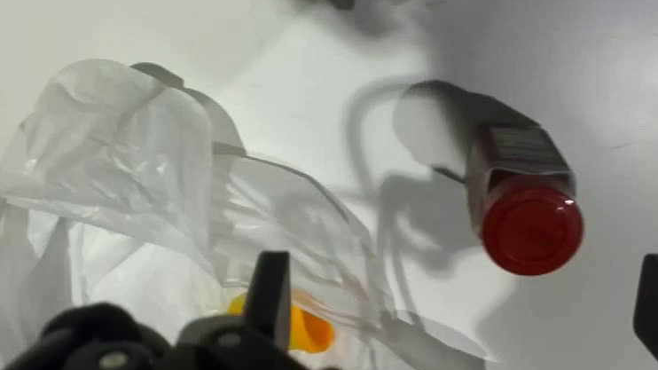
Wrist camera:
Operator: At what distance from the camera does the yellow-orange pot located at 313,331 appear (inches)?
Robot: Approximately 15.6 in.
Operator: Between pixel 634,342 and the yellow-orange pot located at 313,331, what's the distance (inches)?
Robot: Approximately 8.4 in.
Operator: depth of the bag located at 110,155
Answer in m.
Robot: Approximately 0.339 m.
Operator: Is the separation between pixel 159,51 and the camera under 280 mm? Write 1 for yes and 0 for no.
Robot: 0
